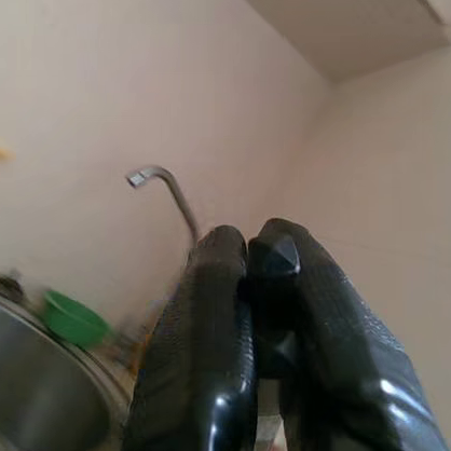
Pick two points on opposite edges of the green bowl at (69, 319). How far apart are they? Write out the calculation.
Physical size ~ 11.2 cm
Endpoints: (45, 307), (104, 337)
Apparent size = sqrt((104 - 45)**2 + (337 - 307)**2) = 66 px
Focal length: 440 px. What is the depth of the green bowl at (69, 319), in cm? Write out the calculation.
Distance from the camera = focal length * physical size / apparent size = 440 * 11.2 / 66 = 74.7 cm
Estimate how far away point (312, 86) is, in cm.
105.4
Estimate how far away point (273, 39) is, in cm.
100.5
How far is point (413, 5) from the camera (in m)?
0.79
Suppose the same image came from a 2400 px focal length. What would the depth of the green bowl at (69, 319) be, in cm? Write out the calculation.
Distance from the camera = focal length * physical size / apparent size = 2400 * 11.2 / 66 = 407.3 cm
